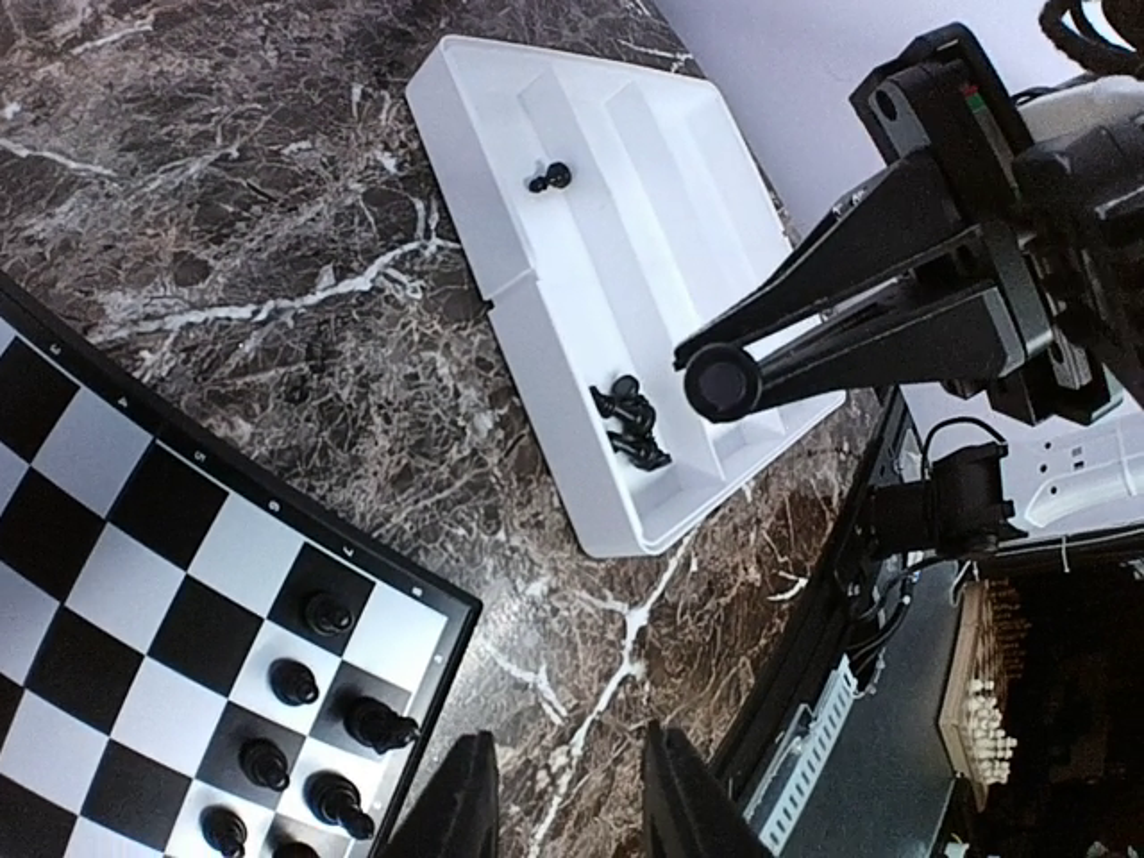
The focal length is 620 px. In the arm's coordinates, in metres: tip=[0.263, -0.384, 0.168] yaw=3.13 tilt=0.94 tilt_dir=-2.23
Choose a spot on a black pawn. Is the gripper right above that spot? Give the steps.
Black pawn: pixel (292, 680)
Spot straight below the gripper: (321, 673)
Gap right in the image ≈ -0.012 m
Gap up in the image ≈ -0.002 m
Image right, in the arm's axes = (cos(yaw), sin(yaw)) = (cos(3.13), sin(3.13)) = (-1.000, 0.012)
Image up, in the arm's axes = (-sin(yaw), cos(yaw)) = (-0.012, -1.000)
Move = gap right × image right + gap up × image up = -0.012 × (-1.000, 0.012) + (-0.002) × (-0.012, -1.000) = (0.012, 0.002) m
Target = tip + move = (0.263, -0.384) + (0.012, 0.002) = (0.275, -0.382) m
Length of the move = √(0.012² + 0.002²) = 0.012 m
Lined up (within 0.02 m)? 0.012 < 0.02, so yes
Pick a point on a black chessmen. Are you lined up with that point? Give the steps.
Black chessmen: pixel (331, 796)
Spot straight below the gripper: (321, 673)
Gap right in the image ≈ 0.001 m
Gap up in the image ≈ -0.045 m
Image right, in the arm's axes = (cos(yaw), sin(yaw)) = (cos(3.13), sin(3.13)) = (-1.000, 0.012)
Image up, in the arm's axes = (-sin(yaw), cos(yaw)) = (-0.012, -1.000)
Move = gap right × image right + gap up × image up = 0.001 × (-1.000, 0.012) + (-0.045) × (-0.012, -1.000) = (0.000, 0.045) m
Target = tip + move = (0.263, -0.384) + (0.000, 0.045) = (0.263, -0.339) m
Length of the move = √(0.000² + 0.045²) = 0.045 m
Lined up (within 0.02 m)? 0.045 ≥ 0.02, so no
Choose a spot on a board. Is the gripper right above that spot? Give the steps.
Board: pixel (165, 563)
Spot straight below the gripper: (321, 673)
Gap right in the image ≈ -0.057 m
Gap up in the image ≈ 0.034 m
Image right, in the arm's axes = (cos(yaw), sin(yaw)) = (cos(3.13), sin(3.13)) = (-1.000, 0.012)
Image up, in the arm's axes = (-sin(yaw), cos(yaw)) = (-0.012, -1.000)
Move = gap right × image right + gap up × image up = -0.057 × (-1.000, 0.012) + 0.034 × (-0.012, -1.000) = (0.057, -0.035) m
Target = tip + move = (0.263, -0.384) + (0.057, -0.035) = (0.320, -0.419) m
Length of the move = √(0.057² + (-0.035)²) = 0.067 m
Lined up (within 0.02 m)? 0.067 ≥ 0.02, so no
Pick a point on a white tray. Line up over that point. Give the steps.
White tray: pixel (597, 272)
Spot straight below the gripper: (321, 673)
Gap right in the image ≈ 0.143 m
Gap up in the image ≈ 0.208 m
Image right, in the arm's axes = (cos(yaw), sin(yaw)) = (cos(3.13), sin(3.13)) = (-1.000, 0.012)
Image up, in the arm's axes = (-sin(yaw), cos(yaw)) = (-0.012, -1.000)
Move = gap right × image right + gap up × image up = 0.143 × (-1.000, 0.012) + 0.208 × (-0.012, -1.000) = (-0.145, -0.206) m
Target = tip + move = (0.263, -0.384) + (-0.145, -0.206) = (0.118, -0.590) m
Length of the move = √((-0.145)² + (-0.206)²) = 0.252 m
Already lined up (within 0.02 m)? 0.252 ≥ 0.02, so no
